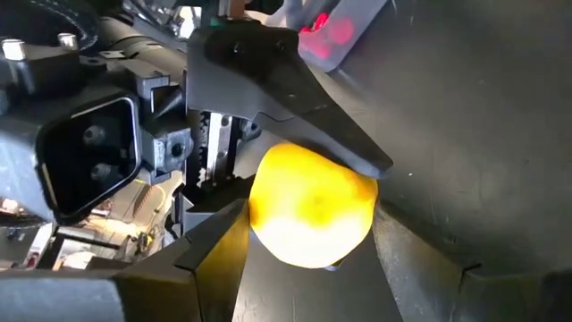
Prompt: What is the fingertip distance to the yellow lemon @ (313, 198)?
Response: 1.6 cm

